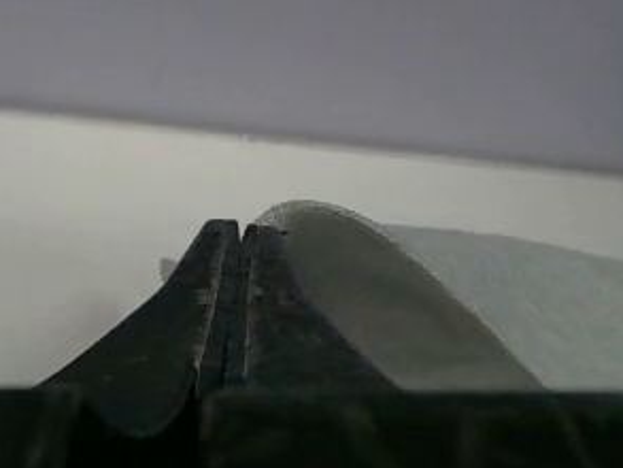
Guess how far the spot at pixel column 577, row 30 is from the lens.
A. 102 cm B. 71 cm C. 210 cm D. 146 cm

B

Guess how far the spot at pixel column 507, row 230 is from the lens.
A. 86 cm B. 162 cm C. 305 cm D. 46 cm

A

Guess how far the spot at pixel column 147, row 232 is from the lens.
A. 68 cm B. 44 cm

A

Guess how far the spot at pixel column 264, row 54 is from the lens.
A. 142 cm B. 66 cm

B

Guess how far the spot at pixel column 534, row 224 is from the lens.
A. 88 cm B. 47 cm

A

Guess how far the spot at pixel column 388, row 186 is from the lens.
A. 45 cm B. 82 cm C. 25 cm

B

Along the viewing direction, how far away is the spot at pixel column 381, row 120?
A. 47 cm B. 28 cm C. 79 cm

C

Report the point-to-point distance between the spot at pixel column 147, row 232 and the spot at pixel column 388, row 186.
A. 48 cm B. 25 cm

B

